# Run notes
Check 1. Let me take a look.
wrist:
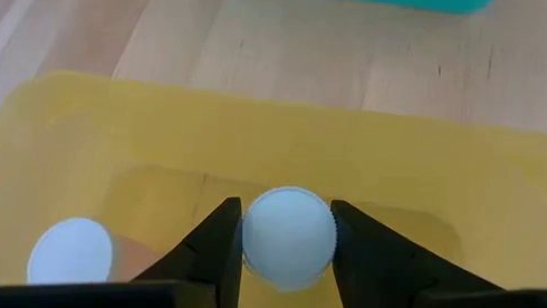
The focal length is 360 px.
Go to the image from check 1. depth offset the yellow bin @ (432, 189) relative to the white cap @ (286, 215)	1.7in
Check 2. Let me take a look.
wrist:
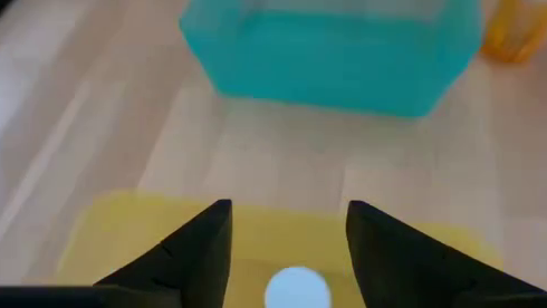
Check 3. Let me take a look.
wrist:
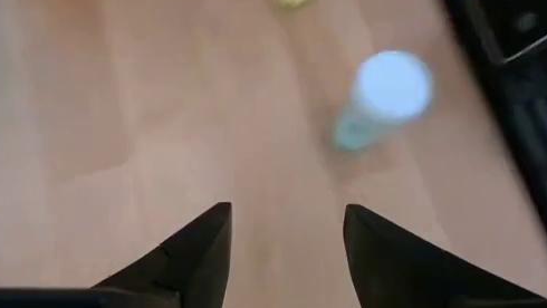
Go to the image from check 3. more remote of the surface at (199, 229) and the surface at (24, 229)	the surface at (24, 229)
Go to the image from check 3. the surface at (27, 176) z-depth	7.2in
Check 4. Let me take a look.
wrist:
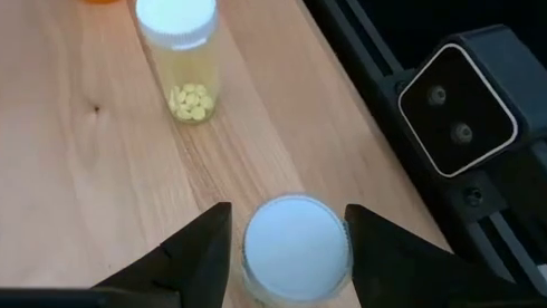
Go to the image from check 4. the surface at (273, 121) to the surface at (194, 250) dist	4.3in
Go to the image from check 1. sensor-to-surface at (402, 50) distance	7.9in
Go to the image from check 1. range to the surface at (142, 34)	8.6in
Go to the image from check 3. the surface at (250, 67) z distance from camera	7.9in
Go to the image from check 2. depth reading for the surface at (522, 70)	11.0in
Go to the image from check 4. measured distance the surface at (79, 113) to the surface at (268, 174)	3.7in
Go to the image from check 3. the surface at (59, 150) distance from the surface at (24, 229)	1.7in
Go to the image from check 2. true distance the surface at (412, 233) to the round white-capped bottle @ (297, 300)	3.0in
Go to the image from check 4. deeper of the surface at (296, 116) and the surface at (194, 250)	the surface at (296, 116)
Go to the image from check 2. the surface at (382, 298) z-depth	3.3in
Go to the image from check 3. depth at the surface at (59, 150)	7.4in
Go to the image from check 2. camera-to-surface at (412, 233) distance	3.3in
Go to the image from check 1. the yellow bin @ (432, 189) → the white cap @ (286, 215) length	2.9in
